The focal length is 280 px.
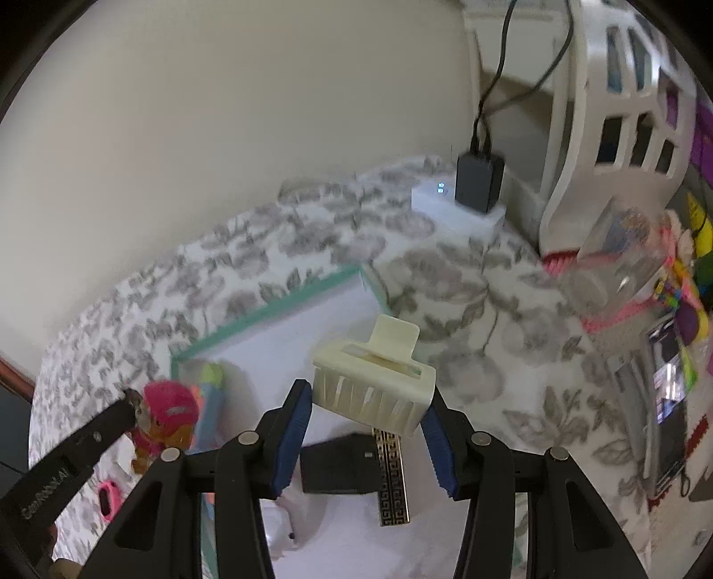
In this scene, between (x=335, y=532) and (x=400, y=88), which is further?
(x=400, y=88)

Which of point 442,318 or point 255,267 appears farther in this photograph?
point 255,267

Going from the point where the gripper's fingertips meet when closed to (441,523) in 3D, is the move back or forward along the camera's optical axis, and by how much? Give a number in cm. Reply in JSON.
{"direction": "forward", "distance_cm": 2.1}

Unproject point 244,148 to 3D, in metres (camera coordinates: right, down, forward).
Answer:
(-0.183, -0.260, 0.347)

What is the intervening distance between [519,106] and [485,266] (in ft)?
1.349

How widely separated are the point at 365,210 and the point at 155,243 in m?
0.413

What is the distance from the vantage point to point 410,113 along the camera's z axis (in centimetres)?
36.1

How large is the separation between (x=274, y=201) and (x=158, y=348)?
0.290m

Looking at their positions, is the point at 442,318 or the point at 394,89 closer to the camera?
the point at 442,318

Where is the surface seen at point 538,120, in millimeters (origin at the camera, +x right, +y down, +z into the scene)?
(372, -407, 376)

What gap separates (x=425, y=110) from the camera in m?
0.358

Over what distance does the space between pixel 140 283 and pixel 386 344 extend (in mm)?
507

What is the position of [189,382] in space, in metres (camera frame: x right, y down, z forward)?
(-0.187, 0.074, 0.250)

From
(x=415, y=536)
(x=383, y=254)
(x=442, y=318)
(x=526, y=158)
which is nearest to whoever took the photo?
(x=415, y=536)

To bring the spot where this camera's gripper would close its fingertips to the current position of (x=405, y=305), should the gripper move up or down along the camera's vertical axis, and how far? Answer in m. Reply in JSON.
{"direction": "up", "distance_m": 0.045}

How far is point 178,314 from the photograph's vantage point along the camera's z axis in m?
0.316

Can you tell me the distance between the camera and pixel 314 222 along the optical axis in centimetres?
35.2

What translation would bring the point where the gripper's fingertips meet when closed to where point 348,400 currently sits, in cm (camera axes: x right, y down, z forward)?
(-0.6, -0.3, -2.6)

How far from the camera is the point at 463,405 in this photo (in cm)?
19.8

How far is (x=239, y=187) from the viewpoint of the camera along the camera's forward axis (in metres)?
0.397

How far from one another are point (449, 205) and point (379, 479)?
280mm

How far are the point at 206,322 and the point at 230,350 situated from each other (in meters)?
0.066

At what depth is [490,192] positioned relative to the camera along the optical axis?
0.778ft

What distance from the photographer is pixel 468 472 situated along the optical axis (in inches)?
2.52

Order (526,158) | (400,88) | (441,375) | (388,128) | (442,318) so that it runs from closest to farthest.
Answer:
(441,375) → (442,318) → (400,88) → (388,128) → (526,158)

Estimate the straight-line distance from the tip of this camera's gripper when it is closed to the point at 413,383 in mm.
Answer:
34

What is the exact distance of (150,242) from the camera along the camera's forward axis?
0.408 metres
